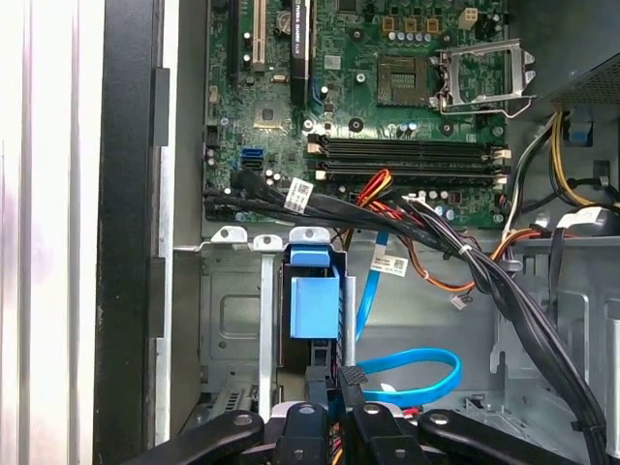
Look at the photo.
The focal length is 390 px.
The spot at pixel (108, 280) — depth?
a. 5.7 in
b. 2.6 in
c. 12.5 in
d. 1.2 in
a.
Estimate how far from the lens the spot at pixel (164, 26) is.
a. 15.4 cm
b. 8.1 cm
a.
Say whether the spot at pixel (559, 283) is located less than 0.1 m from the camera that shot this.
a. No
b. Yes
a.
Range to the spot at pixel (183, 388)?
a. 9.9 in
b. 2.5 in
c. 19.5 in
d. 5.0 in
a.
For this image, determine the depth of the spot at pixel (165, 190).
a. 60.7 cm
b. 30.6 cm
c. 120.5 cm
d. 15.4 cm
d.
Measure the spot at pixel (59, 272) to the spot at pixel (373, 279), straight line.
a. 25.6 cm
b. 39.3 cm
a.
